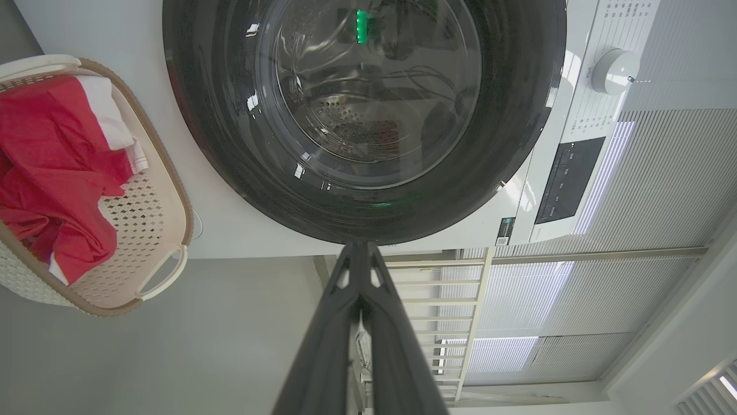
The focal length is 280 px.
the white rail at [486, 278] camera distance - 190.3 cm.
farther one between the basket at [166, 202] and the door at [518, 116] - The basket.
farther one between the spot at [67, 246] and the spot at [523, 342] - The spot at [523, 342].
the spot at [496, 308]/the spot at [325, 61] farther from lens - The spot at [496, 308].
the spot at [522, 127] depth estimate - 36.5 cm.
